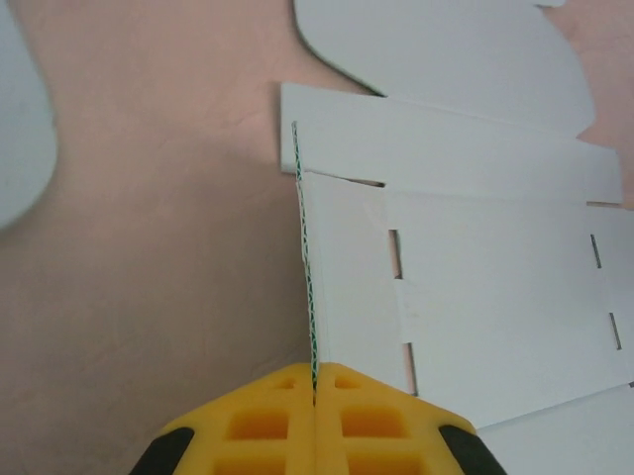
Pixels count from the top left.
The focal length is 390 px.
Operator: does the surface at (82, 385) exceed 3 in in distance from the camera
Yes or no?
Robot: Yes.
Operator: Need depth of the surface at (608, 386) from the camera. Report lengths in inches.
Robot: Roughly 7.8 in.
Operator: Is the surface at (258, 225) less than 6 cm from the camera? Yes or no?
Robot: No.
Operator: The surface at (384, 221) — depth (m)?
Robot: Roughly 0.157 m.
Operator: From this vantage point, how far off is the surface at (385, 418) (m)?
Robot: Roughly 0.072 m.
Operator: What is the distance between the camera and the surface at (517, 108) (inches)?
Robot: Roughly 8.7 in.
